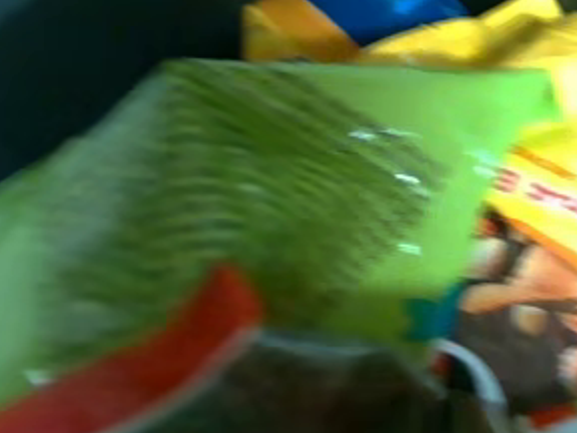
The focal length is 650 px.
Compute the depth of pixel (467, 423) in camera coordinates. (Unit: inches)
It's roughly 3.1 in from the lens.
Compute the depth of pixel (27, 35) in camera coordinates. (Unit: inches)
It's roughly 5.6 in from the lens.
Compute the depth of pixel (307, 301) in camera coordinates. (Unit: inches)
It's roughly 3.4 in from the lens.
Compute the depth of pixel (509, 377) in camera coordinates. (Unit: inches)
It's roughly 4.0 in from the lens.
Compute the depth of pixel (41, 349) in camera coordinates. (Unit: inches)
It's roughly 3.5 in from the lens.
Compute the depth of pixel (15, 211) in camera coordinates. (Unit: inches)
It's roughly 4.0 in from the lens.
